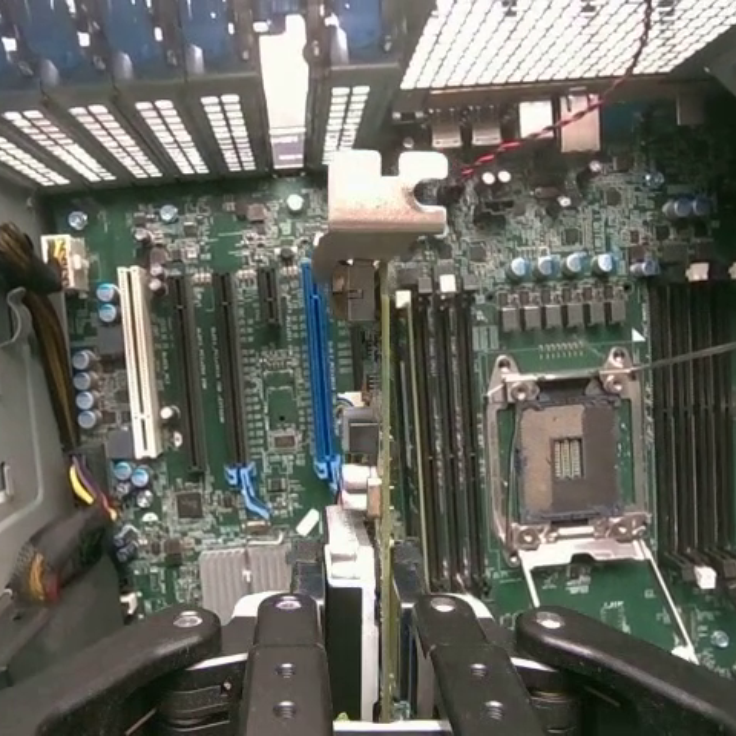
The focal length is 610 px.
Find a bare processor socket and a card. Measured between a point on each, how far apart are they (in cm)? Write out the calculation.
Bare processor socket: pixel (568, 443), depth ≈ 29.0 cm
Card: pixel (361, 591), depth ≈ 12.5 cm
Difference in the image plane ≈ 11.2 cm
Depth difference = 29.0 - 12.5 = 16.5 cm
Total distance = √(difference in the image plane² + depth difference²) = √(11.2² + 16.5²) = 19.9 cm
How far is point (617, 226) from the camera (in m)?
0.28
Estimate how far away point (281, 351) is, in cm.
28.3
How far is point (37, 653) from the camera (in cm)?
18.9
